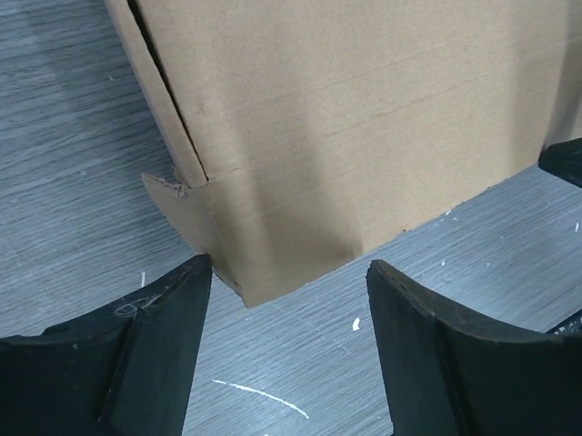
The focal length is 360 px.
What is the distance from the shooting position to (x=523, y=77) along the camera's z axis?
0.16m

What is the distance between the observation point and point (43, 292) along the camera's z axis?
0.16m

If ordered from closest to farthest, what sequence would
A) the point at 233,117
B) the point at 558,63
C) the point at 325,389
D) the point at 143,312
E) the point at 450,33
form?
the point at 143,312
the point at 233,117
the point at 450,33
the point at 558,63
the point at 325,389

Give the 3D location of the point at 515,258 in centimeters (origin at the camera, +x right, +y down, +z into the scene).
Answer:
(18.5, 3.2, 29.1)

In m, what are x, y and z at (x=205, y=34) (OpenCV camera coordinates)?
(-0.025, -0.054, 0.103)

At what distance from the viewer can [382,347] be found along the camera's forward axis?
12.5cm

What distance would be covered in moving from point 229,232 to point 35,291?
10.2 centimetres

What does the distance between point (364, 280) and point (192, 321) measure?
138 mm

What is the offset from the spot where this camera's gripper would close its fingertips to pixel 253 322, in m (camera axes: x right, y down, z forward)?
(-0.020, 0.043, 0.057)

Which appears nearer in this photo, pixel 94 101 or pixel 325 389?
pixel 94 101

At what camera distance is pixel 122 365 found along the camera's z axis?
7.2 centimetres

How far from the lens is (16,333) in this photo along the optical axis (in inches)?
6.27

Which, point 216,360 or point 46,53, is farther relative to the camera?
point 216,360

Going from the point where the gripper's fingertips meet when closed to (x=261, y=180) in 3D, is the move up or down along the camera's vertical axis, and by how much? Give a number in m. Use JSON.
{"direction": "up", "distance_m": 0.031}

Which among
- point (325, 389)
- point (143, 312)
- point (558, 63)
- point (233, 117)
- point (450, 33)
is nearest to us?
point (143, 312)

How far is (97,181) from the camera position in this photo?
15.7 cm

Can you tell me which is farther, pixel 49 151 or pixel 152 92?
pixel 49 151

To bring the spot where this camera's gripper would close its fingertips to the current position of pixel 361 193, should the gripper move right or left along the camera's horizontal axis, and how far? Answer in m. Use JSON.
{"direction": "right", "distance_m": 0.030}

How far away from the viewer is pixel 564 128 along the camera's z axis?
0.19 meters

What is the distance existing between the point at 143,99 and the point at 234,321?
0.12 metres

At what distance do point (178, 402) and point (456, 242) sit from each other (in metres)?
0.22

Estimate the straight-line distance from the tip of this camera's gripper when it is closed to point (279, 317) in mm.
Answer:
76

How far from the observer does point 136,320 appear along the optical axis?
0.08m

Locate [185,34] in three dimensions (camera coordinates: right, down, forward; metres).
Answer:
(-0.030, -0.052, 0.100)

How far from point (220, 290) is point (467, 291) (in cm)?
19.6

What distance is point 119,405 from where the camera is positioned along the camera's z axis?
0.235 ft

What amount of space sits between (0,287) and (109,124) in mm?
85
